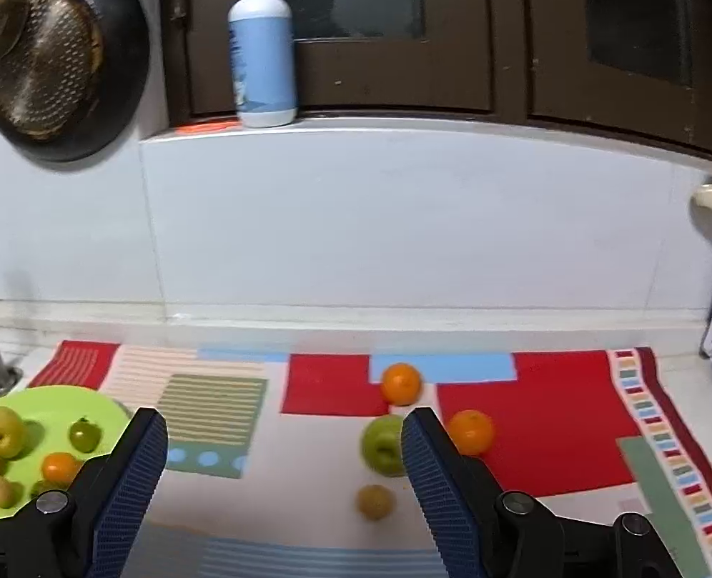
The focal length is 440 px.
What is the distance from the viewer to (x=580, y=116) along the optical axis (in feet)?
1.457

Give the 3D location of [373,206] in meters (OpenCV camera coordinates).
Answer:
(0.018, -0.080, 0.426)

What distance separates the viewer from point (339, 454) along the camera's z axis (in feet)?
1.170

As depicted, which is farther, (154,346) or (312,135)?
(154,346)

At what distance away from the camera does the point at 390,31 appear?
41.9 cm

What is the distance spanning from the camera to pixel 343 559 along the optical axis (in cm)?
26.1

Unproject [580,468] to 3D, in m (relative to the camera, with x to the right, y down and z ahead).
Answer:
(0.205, 0.155, 0.333)

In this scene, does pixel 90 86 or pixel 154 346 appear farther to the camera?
pixel 154 346

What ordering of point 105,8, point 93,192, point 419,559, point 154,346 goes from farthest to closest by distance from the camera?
1. point 154,346
2. point 93,192
3. point 105,8
4. point 419,559

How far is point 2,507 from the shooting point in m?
0.238

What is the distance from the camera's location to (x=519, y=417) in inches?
15.47

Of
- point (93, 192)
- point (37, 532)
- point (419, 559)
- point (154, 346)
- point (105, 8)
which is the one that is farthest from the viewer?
point (154, 346)

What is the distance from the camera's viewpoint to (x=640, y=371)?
43.9cm

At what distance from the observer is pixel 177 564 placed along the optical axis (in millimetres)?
242

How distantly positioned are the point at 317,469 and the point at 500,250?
281 millimetres

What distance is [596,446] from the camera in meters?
0.354

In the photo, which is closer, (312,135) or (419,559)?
(419,559)

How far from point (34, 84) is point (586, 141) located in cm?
57.4

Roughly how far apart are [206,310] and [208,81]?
26.0cm

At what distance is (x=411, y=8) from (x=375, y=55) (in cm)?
7.1

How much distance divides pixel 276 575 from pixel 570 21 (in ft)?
1.969

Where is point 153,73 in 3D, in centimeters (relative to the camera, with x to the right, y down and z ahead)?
(-20.9, -23.6, 39.7)

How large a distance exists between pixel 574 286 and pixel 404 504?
0.310m
